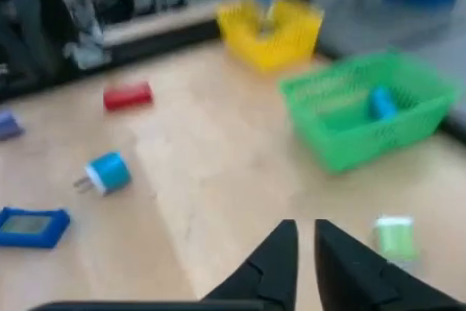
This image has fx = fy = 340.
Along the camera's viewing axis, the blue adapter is 13 in out.
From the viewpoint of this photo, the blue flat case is 12 in away.
